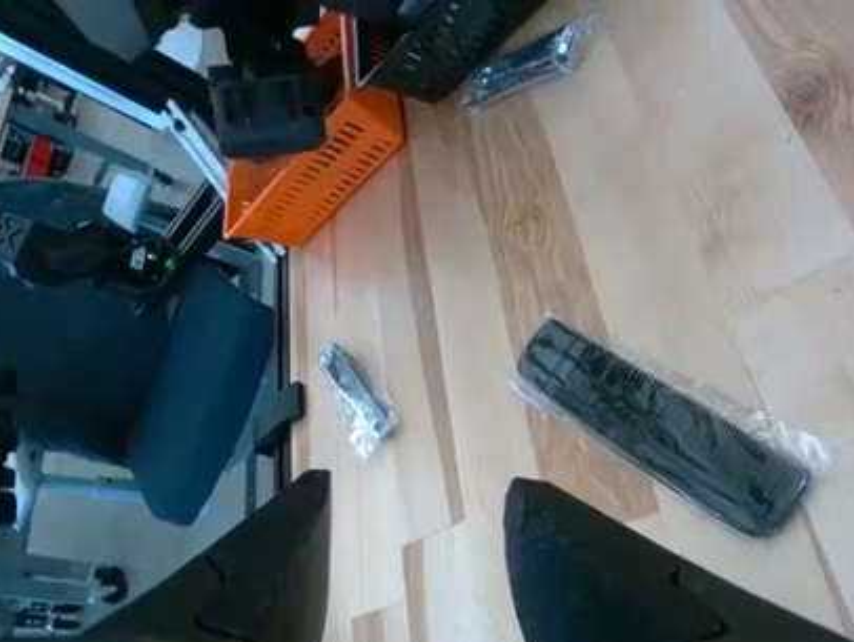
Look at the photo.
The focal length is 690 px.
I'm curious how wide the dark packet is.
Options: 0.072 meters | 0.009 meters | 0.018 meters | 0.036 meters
0.036 meters
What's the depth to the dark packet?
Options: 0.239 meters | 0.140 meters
0.239 meters
